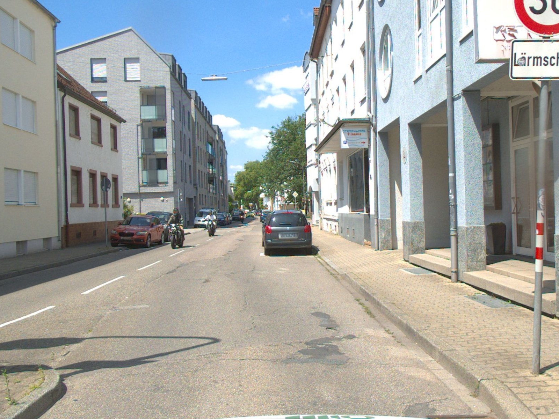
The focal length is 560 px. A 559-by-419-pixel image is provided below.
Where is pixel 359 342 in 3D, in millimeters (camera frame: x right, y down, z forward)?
(950, 1511, 6698)

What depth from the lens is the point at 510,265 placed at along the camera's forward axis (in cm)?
1001

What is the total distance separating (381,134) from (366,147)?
0.97 metres

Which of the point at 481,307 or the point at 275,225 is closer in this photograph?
the point at 481,307

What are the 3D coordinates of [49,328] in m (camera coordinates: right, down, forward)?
(-3.07, 1.52, 7.68)

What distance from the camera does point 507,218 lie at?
12.4m

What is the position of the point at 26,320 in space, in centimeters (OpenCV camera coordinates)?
(-370, 155, 842)

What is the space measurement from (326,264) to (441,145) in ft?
18.5

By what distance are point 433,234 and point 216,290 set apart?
9554 millimetres

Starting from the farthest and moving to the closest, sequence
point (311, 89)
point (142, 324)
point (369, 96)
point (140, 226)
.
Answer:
point (311, 89) → point (140, 226) → point (369, 96) → point (142, 324)

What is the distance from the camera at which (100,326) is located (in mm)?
7798

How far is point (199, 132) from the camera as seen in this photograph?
7468cm

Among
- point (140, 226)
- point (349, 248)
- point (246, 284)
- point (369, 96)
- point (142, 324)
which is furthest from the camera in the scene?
point (140, 226)

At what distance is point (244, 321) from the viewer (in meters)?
7.93

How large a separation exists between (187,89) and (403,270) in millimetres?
55425

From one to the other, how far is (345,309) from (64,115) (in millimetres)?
20709

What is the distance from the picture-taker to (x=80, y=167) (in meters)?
27.9

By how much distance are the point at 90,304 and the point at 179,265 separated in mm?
7226

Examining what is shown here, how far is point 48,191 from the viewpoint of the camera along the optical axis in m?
24.3

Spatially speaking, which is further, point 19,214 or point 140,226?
point 140,226

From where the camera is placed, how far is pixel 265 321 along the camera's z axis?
8.05 m

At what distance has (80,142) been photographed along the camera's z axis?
28.1m

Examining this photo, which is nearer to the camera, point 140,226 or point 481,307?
point 481,307
